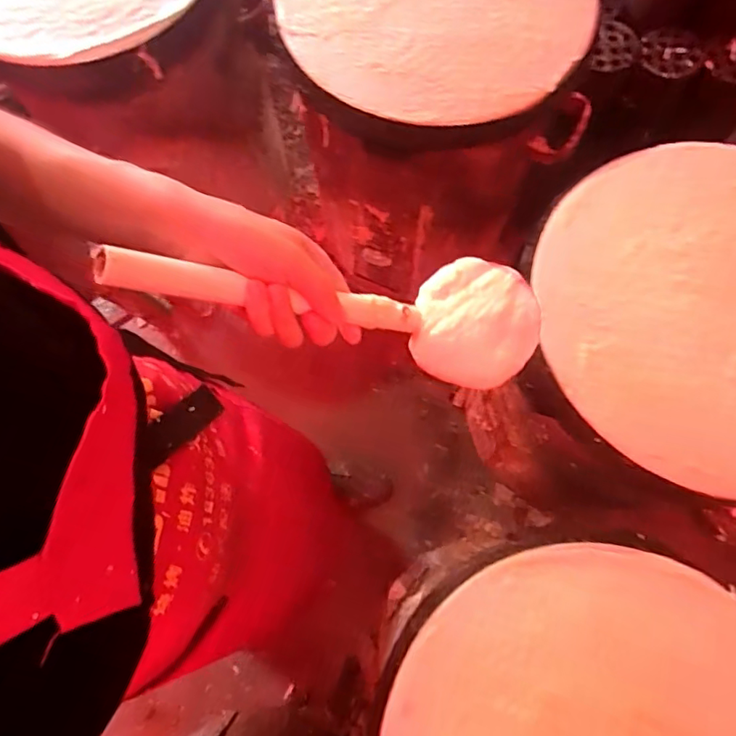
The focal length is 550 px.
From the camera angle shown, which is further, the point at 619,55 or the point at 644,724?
the point at 619,55

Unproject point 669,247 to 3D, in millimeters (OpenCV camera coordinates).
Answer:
(312, -125, 564)

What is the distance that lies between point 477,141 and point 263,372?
0.890 m

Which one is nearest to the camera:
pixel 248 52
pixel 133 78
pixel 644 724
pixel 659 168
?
pixel 644 724

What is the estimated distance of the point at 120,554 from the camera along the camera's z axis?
0.271 meters

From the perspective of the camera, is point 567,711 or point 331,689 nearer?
point 567,711

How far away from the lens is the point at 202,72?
2.818 feet

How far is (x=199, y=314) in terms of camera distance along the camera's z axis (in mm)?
1383

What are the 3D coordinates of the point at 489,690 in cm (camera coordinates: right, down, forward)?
(10.5, 27.8, 47.0)

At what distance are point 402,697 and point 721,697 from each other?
262 mm

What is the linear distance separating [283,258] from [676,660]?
46.2 cm

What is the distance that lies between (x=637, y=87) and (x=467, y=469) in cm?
82.8

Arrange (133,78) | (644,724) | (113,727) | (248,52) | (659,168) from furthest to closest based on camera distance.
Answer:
(113,727) > (248,52) > (133,78) > (659,168) > (644,724)

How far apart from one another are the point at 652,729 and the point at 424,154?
1.944 feet

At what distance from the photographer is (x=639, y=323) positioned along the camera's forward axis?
54.4 centimetres

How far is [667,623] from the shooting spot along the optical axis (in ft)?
1.551

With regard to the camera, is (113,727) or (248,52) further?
(113,727)

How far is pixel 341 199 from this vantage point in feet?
2.702

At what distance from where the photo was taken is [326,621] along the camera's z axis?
1.201 meters

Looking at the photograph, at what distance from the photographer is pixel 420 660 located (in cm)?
48.0

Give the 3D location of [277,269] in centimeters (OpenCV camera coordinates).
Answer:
(-5.5, -6.0, 33.4)

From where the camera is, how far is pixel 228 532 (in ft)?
1.580

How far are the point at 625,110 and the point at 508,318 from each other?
0.670 meters
